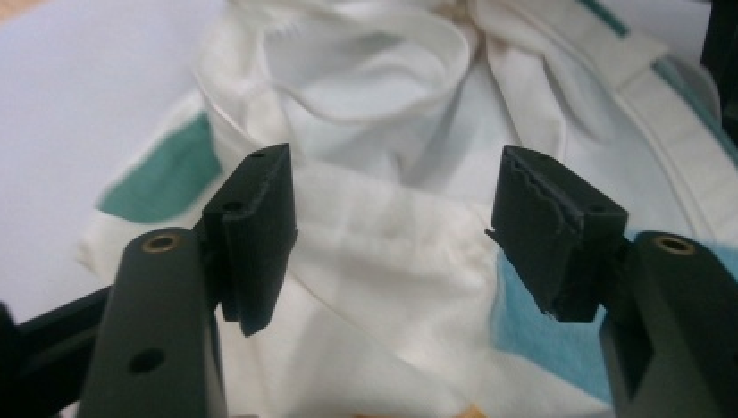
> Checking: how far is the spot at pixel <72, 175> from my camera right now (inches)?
I'd say 9.0 inches.
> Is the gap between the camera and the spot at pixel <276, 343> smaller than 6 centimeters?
no
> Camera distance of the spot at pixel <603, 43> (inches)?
Estimated at 10.0 inches.
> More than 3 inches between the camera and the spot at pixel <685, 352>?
no
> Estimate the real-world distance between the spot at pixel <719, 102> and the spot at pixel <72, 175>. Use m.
Straight line: 0.444 meters.
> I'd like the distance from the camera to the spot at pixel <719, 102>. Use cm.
The spot at pixel <719, 102> sits about 28.6 centimeters away.
